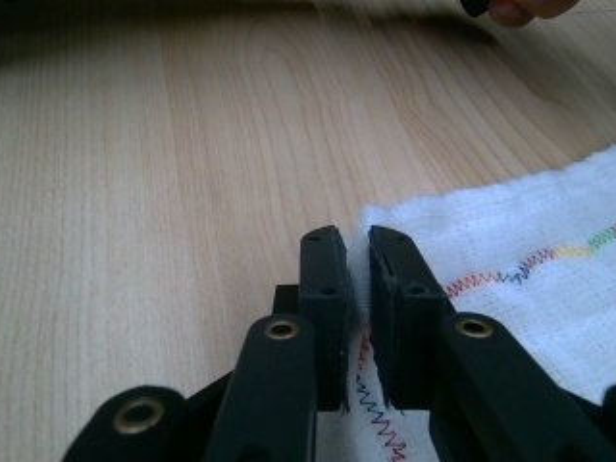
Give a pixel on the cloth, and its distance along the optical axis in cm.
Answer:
(605, 289), 11.3 cm

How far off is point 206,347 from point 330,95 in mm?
115

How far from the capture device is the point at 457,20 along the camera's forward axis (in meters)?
0.219

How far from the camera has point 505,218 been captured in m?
0.129

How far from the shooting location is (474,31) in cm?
21.5

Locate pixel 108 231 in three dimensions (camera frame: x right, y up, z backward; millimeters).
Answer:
(-63, 0, -135)

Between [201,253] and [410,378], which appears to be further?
[201,253]

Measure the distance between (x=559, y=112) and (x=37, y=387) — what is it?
0.730ft

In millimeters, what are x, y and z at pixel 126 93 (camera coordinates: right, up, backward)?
(-72, 55, -167)

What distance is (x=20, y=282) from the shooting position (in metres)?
0.123

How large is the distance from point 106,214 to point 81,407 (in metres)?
0.059

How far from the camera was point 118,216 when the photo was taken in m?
0.138

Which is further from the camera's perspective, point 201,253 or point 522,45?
point 522,45

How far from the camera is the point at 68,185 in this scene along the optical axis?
0.142m

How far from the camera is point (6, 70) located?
0.167 metres

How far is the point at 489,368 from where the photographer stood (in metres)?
0.057

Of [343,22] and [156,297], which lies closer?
[156,297]

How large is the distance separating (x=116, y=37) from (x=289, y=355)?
179 mm
